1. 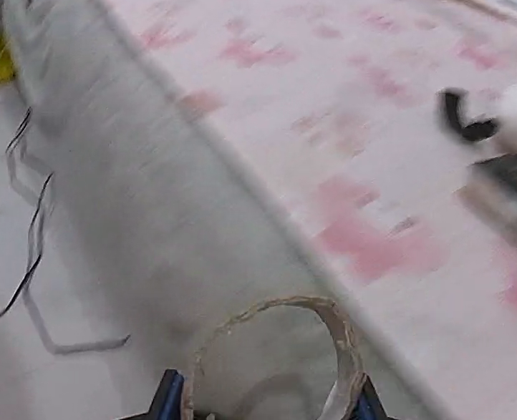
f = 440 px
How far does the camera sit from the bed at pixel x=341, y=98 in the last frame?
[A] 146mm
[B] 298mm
[B]
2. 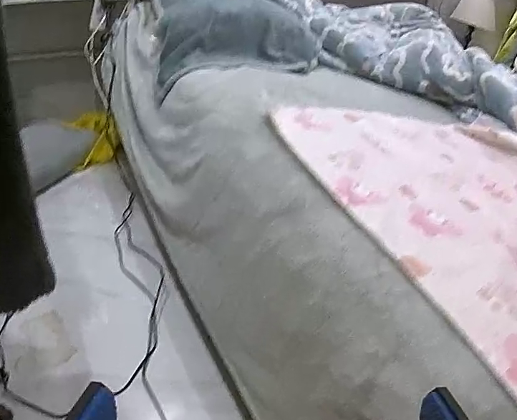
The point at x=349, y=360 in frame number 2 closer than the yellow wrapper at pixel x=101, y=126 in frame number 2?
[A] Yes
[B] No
[A]
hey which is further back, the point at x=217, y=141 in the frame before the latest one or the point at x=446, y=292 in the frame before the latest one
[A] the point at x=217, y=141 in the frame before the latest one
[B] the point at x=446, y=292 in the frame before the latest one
[A]
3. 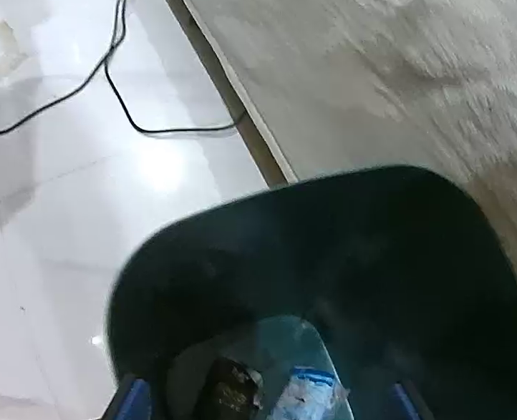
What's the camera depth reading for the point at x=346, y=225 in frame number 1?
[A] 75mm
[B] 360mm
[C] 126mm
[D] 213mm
[D]
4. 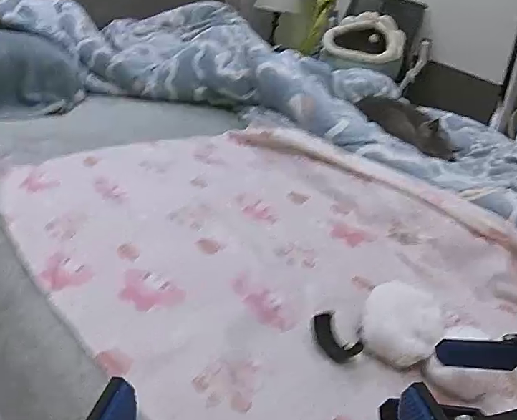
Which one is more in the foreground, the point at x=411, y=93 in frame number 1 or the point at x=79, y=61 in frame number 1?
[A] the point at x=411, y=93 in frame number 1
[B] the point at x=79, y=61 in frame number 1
[A]
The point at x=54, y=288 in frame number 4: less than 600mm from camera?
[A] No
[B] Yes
[B]
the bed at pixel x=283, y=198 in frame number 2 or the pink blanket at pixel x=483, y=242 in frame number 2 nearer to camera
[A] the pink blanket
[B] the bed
[A]
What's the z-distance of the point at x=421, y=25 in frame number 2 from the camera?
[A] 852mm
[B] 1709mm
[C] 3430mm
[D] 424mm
[B]
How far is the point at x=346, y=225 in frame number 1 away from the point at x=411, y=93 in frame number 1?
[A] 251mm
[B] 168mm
[B]
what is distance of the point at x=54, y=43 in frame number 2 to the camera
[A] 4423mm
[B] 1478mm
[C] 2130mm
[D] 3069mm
[B]
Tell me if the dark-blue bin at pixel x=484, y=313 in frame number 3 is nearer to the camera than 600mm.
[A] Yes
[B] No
[A]
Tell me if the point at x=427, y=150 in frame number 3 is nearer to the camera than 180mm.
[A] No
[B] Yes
[A]
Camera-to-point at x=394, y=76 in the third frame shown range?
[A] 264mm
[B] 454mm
[A]
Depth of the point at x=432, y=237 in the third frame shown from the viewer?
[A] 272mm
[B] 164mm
[A]
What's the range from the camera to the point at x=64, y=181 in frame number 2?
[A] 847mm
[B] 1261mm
[B]
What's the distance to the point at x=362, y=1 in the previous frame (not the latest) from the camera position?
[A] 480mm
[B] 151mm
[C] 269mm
[C]
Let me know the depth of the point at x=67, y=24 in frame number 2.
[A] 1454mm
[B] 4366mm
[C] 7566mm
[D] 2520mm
[A]
